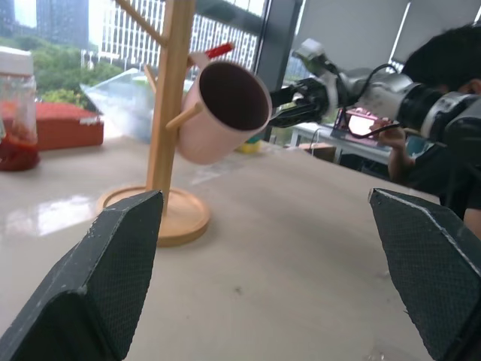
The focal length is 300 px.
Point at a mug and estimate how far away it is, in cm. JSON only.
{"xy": [222, 129], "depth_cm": 26.5}
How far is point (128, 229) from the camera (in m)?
0.07
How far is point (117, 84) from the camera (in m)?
0.56
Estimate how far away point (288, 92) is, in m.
0.48
